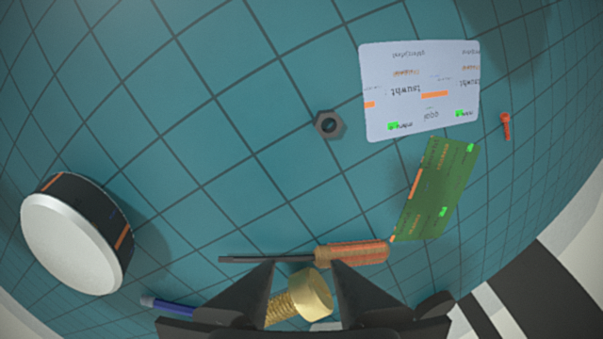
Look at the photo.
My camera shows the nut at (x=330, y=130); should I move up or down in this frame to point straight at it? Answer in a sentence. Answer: In this camera frame, the fingers aim at the nut at (x=330, y=130) once they move up.
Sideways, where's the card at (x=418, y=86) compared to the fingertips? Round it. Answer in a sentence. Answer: Relative to the jaws, the side-to-side position of the card at (x=418, y=86) is 0.06 m to the right.
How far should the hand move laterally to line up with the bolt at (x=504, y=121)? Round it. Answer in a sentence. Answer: The sideways correction needed to align the end effector with the bolt at (x=504, y=121) is 0.15 m to the right.
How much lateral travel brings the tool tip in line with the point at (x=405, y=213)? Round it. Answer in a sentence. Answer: The horizontal offset in the image from the tool tip to the point at (x=405, y=213) is 0.07 m to the right.
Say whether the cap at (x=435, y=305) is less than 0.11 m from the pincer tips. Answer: No
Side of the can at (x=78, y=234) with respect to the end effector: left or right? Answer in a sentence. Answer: To reach the can at (x=78, y=234), the hand has to go left.
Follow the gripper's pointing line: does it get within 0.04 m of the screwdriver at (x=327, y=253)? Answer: Yes
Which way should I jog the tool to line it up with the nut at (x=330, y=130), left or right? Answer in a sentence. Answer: For alignment with the nut at (x=330, y=130), the direction of travel is right.
